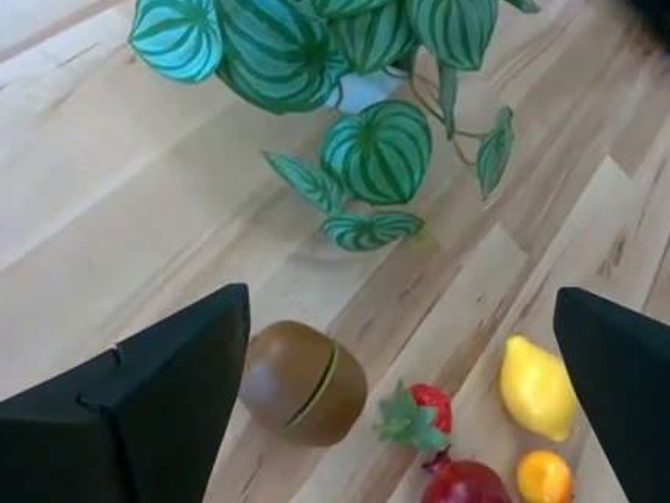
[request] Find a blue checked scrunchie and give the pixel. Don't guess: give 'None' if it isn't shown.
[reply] None
[request] Camera distance of the green leafy plant at pixel (321, 35), in cm? Don't guess: give 'None' if it isn't shown.
[reply] approx. 23.3cm
[request] Locate the strawberry and estimate the distance from the camera (cm). Don't guess: give 'None' if it isn't shown.
[reply] (417, 414), 26.8cm
[request] vertical gripper-frame offset to the lemon at pixel (537, 387), in cm? Don't guess: give 'None' if it isn't shown.
[reply] 13.4cm down
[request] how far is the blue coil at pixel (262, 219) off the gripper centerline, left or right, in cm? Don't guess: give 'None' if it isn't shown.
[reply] None
